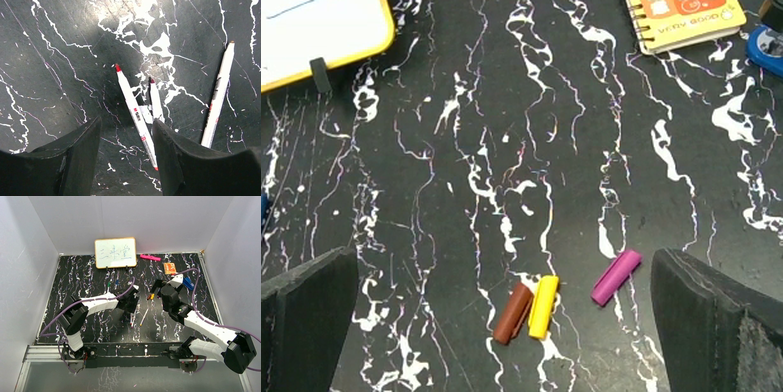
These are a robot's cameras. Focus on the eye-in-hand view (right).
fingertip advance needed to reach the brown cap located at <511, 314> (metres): 0.072
